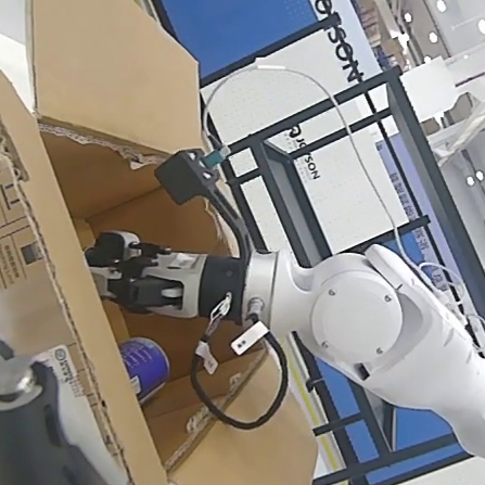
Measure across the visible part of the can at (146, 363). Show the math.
True span ~ 5.3 cm
Edge pixels: (136, 338), (157, 388)
Span in pixels = sqrt((157 - 136)**2 + (388 - 338)**2) = 54 px
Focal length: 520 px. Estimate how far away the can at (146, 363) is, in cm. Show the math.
Depth = focal length * true span / span in pixels = 520 * 5.3 / 54 = 51.0 cm
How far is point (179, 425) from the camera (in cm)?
38.1
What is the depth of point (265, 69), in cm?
337.8
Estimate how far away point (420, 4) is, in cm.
572.1
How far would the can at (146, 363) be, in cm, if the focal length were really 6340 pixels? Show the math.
Depth = focal length * true span / span in pixels = 6340 * 5.3 / 54 = 622.3 cm
